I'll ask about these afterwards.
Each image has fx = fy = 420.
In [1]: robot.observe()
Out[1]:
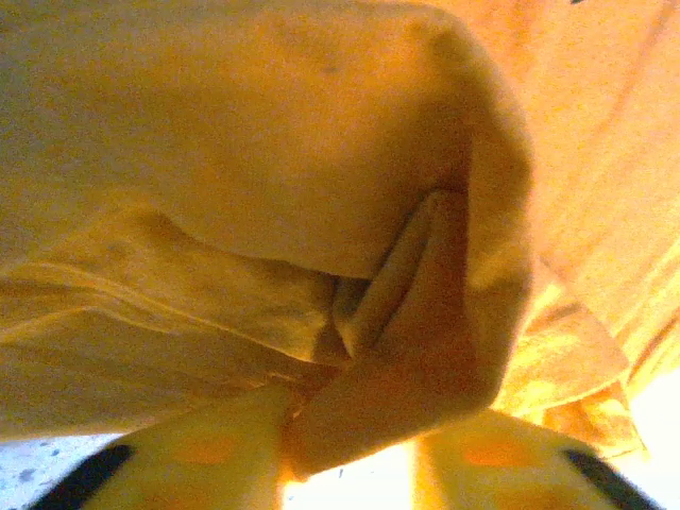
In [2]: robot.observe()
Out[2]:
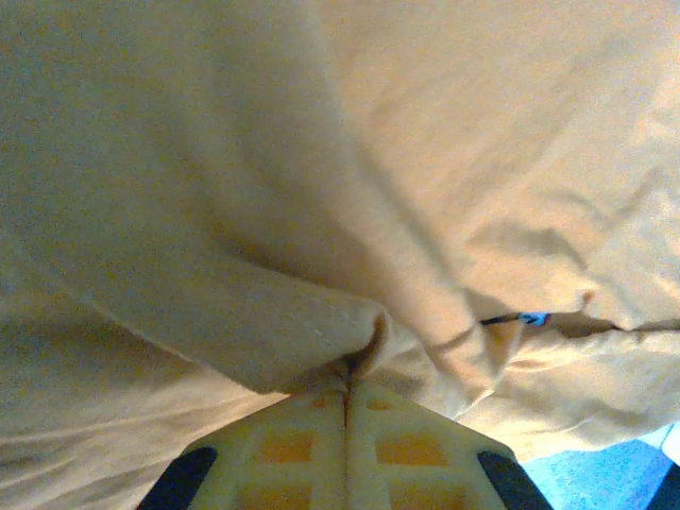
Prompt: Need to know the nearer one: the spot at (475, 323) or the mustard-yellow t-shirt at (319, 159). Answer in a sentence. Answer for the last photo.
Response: The mustard-yellow t-shirt at (319, 159) is closest.

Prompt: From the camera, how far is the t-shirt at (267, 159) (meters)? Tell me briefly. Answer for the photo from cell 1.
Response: About 0.082 m.

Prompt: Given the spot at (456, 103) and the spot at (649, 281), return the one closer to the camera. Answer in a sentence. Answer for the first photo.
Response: The spot at (456, 103) is in front.

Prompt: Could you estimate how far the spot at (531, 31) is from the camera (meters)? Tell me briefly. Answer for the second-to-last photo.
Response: 0.103 m, roughly.

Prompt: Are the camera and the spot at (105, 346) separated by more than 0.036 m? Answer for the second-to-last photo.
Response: Yes

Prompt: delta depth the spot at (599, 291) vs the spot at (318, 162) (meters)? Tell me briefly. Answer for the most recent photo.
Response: About 0.113 m further away.

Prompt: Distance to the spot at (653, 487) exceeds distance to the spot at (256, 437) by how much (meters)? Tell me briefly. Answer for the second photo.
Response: Around 0.470 m deeper.

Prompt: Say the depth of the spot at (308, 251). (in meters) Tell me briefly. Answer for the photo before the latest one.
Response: Maybe 0.091 m.

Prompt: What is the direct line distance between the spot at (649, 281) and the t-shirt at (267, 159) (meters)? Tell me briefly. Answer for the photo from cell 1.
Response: Around 0.175 m.

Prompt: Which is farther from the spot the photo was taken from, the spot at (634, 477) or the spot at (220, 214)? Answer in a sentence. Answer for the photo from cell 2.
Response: The spot at (634, 477) is more distant.

